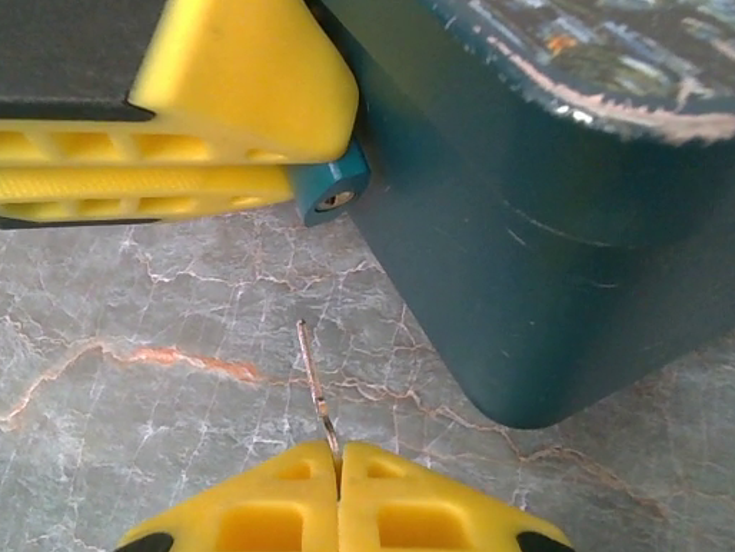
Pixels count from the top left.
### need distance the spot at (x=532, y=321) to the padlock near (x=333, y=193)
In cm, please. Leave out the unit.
4.2

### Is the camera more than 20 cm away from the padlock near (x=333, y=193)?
no

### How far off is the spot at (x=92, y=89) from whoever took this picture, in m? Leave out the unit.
0.064

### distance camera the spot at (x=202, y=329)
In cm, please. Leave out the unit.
18.8

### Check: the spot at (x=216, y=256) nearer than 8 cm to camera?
no

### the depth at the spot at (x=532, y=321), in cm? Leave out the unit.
8.0

